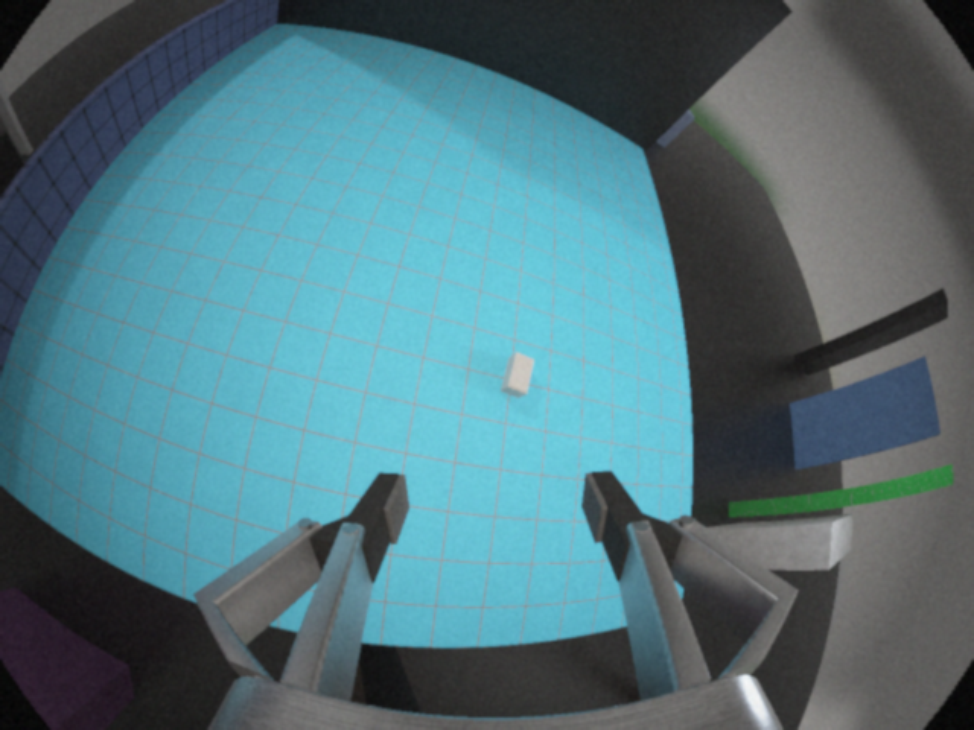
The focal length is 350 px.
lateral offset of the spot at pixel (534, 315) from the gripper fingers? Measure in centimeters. 4.3 cm to the right.
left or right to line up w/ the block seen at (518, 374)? Right.
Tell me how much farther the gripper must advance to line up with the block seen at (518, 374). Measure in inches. About 7.7 in.
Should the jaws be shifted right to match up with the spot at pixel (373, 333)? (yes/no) No.
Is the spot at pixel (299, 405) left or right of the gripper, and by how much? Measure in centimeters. 15.6 cm to the left.
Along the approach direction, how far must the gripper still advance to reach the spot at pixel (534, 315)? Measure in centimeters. About 26.0 cm.
